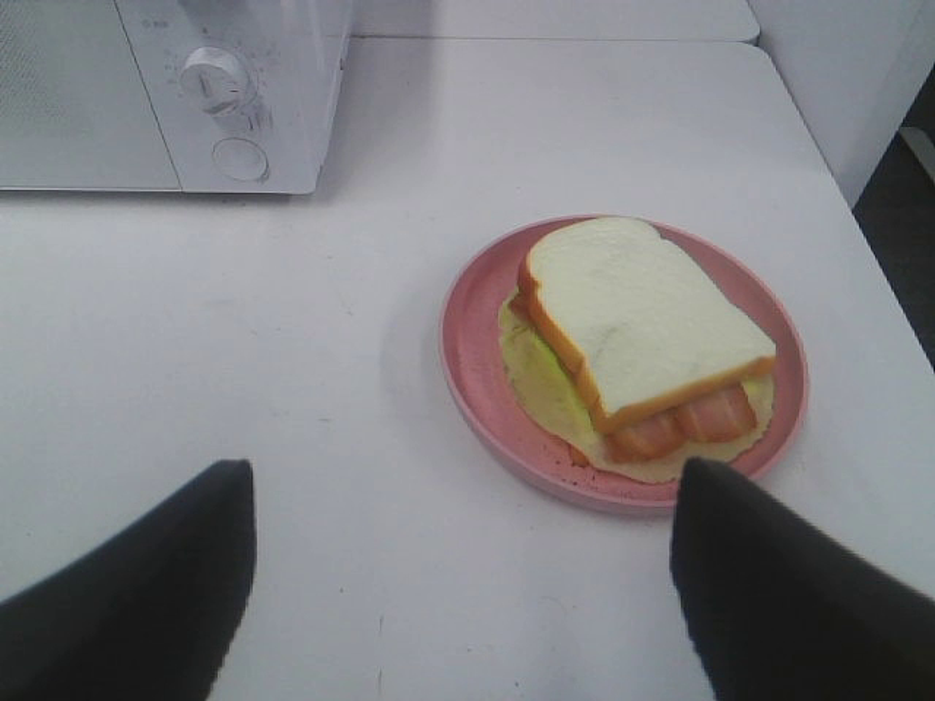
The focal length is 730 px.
**Question:** Could you work out how far sideways the hand needs to shift to line up with the sandwich at (645, 329)? No need to be exact. Use a full sentence.
**Answer:** The horizontal offset in the image from the tool tip to the sandwich at (645, 329) is 0.10 metres right.

**Question:** What is the remaining forward travel for the fingers to reach the sandwich at (645, 329)? No need to be exact. Use a full sentence.
**Answer:** The forward distance from the fingertips along the gripper's axis to the sandwich at (645, 329) is 0.27 metres.

